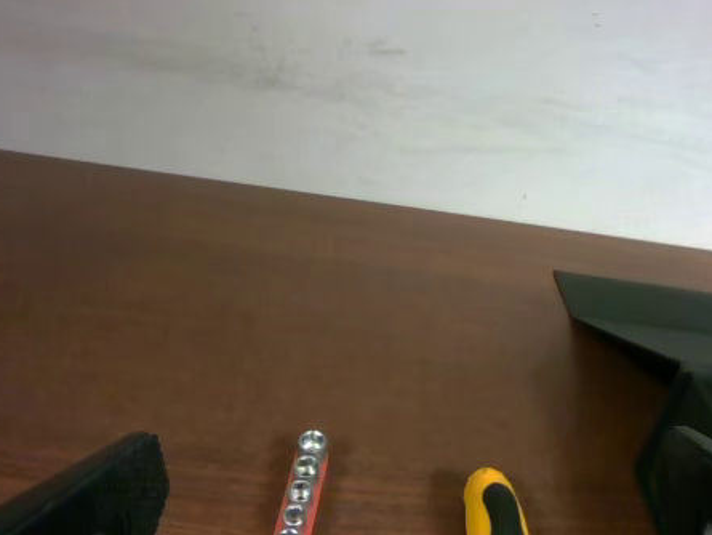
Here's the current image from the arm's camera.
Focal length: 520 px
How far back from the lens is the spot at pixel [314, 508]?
around 253 mm
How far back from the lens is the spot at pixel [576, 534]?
around 264 mm
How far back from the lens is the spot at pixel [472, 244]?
around 558 mm
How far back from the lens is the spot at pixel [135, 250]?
around 478 mm
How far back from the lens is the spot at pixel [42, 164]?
around 620 mm
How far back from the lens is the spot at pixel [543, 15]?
around 513 mm
